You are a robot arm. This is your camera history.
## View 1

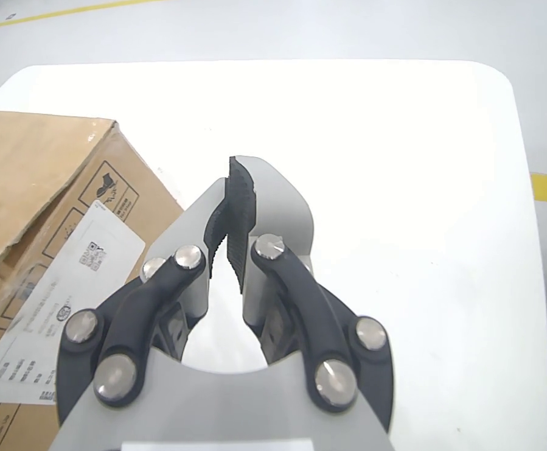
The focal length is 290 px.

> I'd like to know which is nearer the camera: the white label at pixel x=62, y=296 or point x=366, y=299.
The white label at pixel x=62, y=296.
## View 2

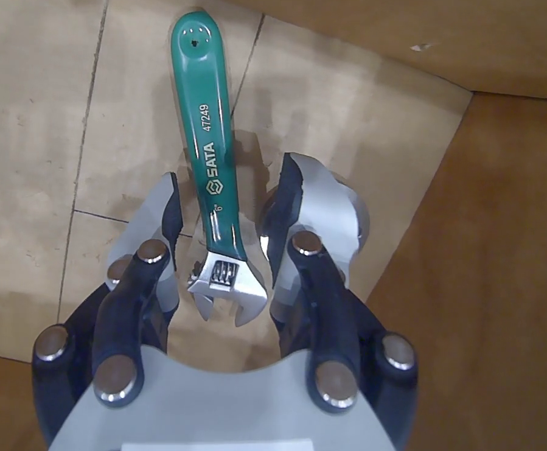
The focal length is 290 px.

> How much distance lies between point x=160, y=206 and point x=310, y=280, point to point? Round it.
2 inches.
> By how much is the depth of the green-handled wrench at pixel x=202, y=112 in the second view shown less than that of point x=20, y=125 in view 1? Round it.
3 inches.
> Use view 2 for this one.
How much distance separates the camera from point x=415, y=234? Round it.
6 inches.
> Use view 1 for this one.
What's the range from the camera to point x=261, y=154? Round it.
14 inches.
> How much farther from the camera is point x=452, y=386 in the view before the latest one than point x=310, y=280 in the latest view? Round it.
6 inches.
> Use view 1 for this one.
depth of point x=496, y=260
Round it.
11 inches.
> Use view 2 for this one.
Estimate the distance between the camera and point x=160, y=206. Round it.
4 inches.
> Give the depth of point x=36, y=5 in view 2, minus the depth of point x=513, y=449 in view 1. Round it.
-5 inches.
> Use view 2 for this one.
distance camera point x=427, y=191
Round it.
6 inches.
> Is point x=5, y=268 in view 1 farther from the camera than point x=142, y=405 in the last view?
Yep.
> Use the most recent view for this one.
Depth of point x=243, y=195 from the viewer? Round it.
6 inches.
